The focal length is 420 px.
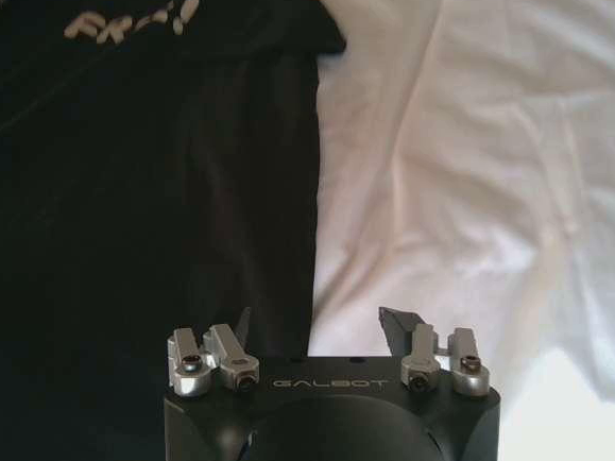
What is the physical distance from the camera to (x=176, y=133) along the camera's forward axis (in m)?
0.339

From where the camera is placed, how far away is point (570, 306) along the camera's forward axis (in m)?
0.261

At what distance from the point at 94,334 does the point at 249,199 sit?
142mm

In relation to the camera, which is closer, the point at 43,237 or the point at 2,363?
the point at 2,363

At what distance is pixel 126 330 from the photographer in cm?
27.5

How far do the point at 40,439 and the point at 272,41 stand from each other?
1.183 ft

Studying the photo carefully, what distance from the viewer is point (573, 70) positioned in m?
0.343

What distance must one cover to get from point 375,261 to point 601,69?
0.251m

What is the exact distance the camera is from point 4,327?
27.9 centimetres

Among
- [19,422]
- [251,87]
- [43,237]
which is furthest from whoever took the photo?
[251,87]

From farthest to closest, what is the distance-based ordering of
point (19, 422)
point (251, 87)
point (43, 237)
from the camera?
1. point (251, 87)
2. point (43, 237)
3. point (19, 422)

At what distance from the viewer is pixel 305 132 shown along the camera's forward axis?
1.138 feet

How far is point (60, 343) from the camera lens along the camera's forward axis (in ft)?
0.900

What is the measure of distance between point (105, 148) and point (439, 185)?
0.274 metres

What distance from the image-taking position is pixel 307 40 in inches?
15.03

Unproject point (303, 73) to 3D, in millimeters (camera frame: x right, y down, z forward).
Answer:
(-4, -143, 376)

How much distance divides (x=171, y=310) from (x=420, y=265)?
0.557 ft

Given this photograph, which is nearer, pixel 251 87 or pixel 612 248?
pixel 612 248

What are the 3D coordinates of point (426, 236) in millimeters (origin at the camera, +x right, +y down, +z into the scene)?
(82, 4, 291)

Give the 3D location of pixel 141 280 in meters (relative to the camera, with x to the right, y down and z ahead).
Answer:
(-0.116, 0.035, 0.288)

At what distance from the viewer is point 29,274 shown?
293mm

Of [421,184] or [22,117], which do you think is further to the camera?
[22,117]

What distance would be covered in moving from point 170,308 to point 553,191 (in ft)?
0.912
